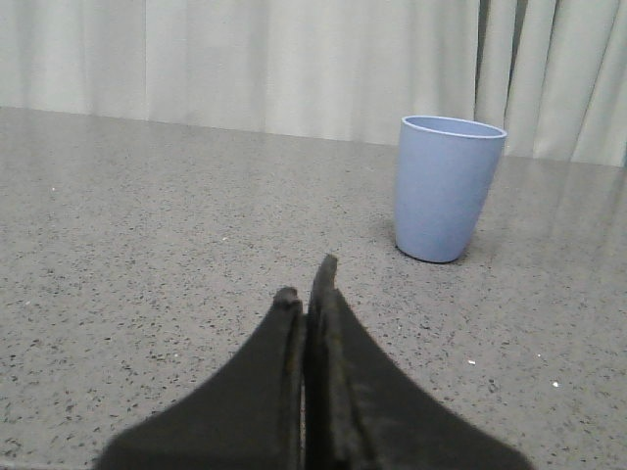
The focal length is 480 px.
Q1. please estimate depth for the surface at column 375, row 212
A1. about 19.0 in

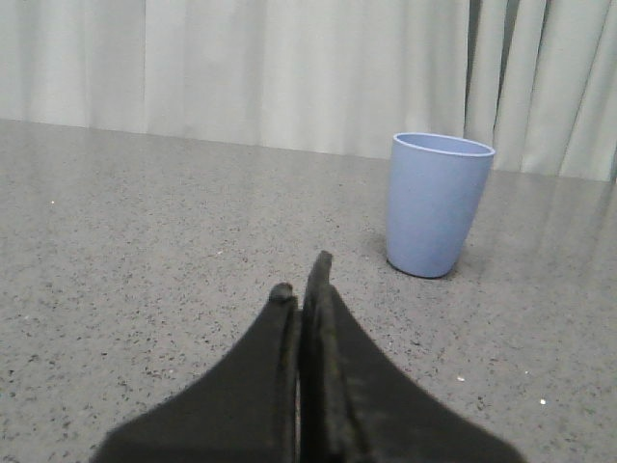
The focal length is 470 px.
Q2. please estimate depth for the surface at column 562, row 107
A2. about 30.8 in

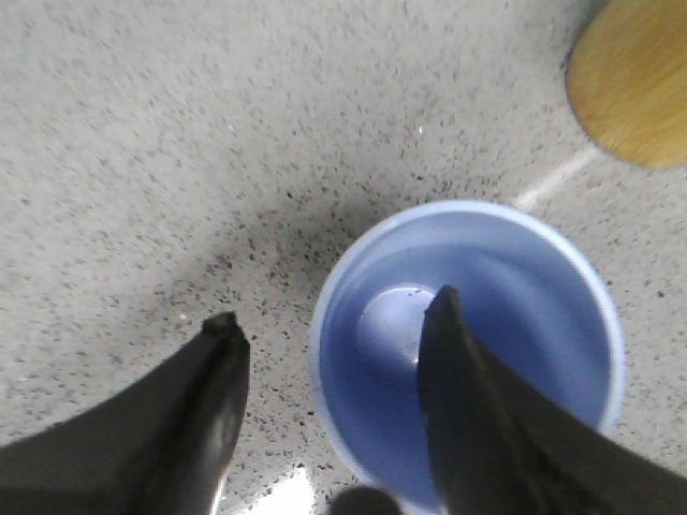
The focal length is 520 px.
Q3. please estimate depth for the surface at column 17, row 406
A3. about 9.0 in

